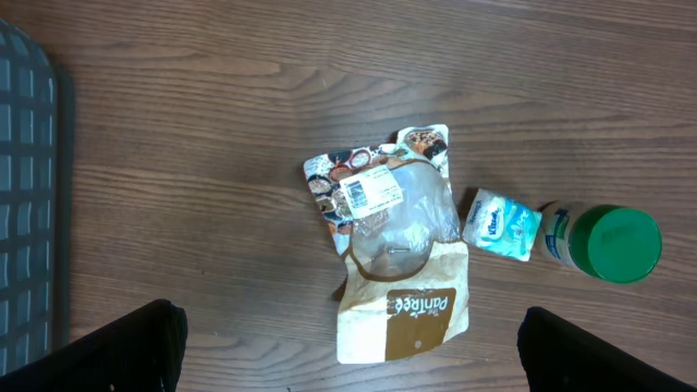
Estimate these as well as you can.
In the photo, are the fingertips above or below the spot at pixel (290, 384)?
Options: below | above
above
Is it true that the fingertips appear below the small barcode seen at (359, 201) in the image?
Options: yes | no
yes
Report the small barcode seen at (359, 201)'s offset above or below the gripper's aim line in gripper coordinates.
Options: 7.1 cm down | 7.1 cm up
7.1 cm down
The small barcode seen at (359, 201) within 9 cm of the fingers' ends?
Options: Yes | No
No
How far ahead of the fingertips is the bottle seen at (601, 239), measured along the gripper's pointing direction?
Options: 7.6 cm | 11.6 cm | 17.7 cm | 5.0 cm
17.7 cm
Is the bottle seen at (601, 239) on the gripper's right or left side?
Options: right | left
right
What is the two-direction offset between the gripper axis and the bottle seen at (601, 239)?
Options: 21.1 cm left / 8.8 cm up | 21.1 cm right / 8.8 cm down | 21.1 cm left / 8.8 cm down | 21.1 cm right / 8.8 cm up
21.1 cm right / 8.8 cm down
